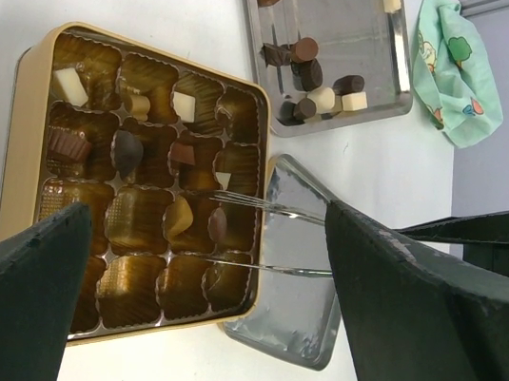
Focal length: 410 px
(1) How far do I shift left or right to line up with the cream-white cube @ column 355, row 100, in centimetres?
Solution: About 17.9 cm right.
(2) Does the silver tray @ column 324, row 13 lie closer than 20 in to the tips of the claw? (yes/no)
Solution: yes
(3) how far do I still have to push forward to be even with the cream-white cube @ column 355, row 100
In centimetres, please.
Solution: The cream-white cube @ column 355, row 100 is 29.3 cm ahead.
